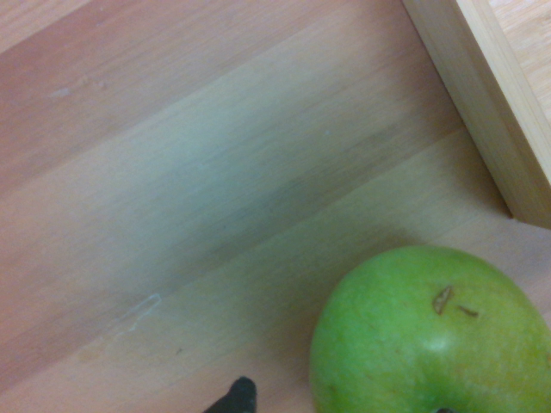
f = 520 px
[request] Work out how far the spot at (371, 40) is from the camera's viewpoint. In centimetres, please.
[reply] about 17 centimetres
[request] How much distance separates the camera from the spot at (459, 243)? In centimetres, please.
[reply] about 17 centimetres
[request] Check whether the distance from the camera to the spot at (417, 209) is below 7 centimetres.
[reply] no
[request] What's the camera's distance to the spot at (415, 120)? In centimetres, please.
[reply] about 17 centimetres
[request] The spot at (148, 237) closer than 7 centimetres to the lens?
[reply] no
